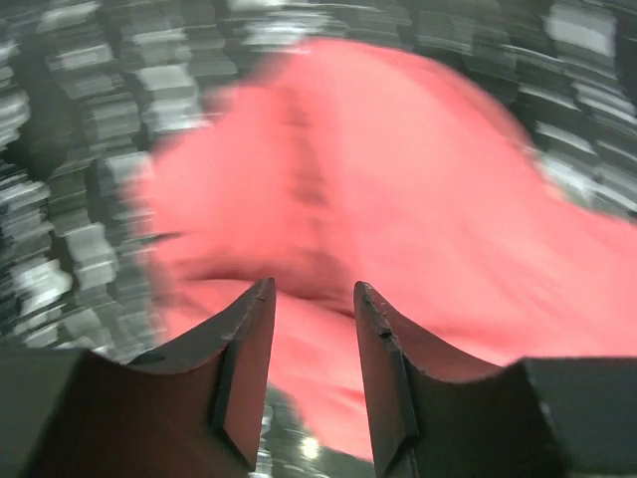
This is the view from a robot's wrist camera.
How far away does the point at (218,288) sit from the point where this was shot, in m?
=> Roughly 0.31 meters.
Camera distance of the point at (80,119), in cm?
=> Roughly 32 centimeters.
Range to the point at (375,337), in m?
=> Roughly 0.10 meters.
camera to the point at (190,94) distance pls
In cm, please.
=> Roughly 31 centimeters.
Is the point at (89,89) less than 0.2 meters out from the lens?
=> No.
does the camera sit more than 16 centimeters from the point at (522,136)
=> Yes.
